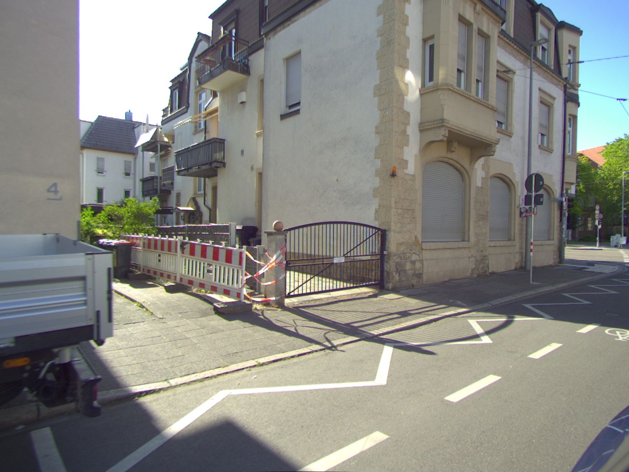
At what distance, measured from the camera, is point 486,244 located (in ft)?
43.2

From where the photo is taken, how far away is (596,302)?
856 cm

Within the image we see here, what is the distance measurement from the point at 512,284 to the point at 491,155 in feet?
16.1

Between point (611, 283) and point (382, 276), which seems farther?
point (611, 283)

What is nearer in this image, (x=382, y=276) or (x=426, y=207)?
(x=382, y=276)

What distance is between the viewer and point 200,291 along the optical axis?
8.09m

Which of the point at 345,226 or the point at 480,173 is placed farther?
the point at 480,173

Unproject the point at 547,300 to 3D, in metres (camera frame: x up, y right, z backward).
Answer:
(-1.40, 5.26, -8.97)

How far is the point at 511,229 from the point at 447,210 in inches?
205

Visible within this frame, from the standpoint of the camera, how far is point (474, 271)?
12597 mm

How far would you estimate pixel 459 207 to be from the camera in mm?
12404

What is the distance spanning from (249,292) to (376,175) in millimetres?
4633

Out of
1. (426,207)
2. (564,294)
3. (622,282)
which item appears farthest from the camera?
(622,282)

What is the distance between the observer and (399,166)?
9983 millimetres

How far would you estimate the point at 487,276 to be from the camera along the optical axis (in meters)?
12.5

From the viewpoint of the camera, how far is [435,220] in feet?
37.7

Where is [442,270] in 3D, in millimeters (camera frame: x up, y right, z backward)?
(-949, 3701, -11377)

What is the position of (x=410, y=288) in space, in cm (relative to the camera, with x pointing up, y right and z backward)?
(-128, 241, -994)

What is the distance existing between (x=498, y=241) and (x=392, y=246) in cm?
638

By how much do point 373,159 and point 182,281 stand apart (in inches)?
220

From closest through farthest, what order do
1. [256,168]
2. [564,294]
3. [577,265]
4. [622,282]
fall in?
1. [564,294]
2. [622,282]
3. [256,168]
4. [577,265]

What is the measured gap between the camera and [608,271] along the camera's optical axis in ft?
49.5

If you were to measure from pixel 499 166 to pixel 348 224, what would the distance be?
698 centimetres
